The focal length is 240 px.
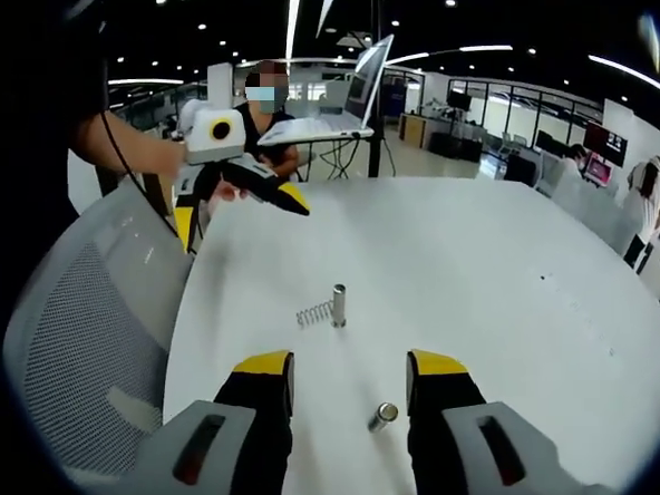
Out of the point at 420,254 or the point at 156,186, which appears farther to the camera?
the point at 156,186

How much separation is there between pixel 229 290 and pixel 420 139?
16.541ft

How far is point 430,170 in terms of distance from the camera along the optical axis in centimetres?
342.5

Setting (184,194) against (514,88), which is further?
(514,88)

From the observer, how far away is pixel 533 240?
1.313 feet

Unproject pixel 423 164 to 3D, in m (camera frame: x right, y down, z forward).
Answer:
(1.585, -1.441, 3.673)

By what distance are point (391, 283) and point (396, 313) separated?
0.05 metres

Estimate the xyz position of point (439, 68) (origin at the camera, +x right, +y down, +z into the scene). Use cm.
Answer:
(263.4, -447.8, 413.8)

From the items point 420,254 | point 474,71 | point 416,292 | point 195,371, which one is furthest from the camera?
point 474,71

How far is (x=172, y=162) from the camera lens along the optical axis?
27.5 cm

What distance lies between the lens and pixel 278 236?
0.41 m

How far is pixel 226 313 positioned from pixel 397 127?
5851 mm

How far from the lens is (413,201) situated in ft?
1.75

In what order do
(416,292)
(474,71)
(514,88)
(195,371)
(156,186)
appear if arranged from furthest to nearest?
(474,71) → (514,88) → (156,186) → (416,292) → (195,371)

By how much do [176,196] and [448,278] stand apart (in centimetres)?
36.5

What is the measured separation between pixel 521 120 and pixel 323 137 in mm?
5853

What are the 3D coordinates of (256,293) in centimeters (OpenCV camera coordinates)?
(-9.7, 6.1, 29.8)

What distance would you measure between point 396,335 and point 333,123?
1.840 ft

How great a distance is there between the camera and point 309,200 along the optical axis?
535mm

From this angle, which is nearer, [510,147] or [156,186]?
[156,186]

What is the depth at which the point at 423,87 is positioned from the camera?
14.745 ft

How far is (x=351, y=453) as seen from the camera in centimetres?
14.0

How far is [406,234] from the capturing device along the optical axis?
0.41m
